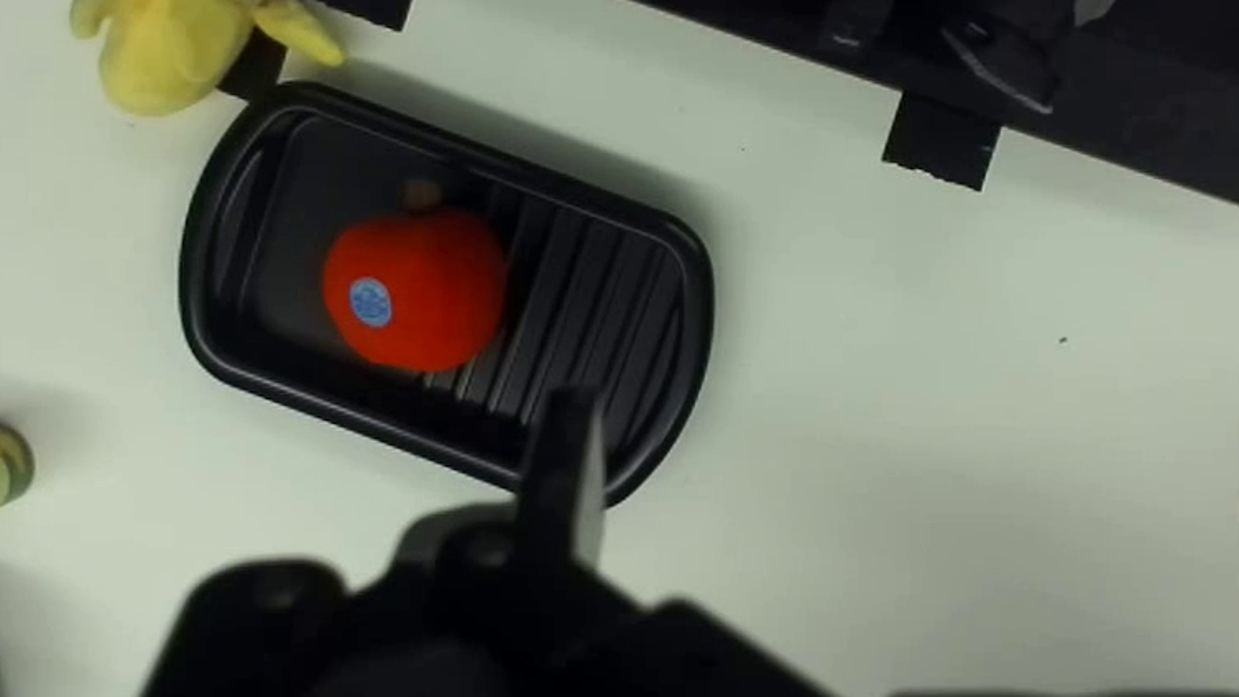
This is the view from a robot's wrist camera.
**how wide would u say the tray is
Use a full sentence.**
Side to side, the width of the tray is about 6.0 inches.

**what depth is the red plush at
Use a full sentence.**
Seen from the camera, the red plush lies at a depth of 20.6 inches.

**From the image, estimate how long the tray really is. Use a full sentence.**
The true length of the tray, not its pixel size, is 10.2 inches.

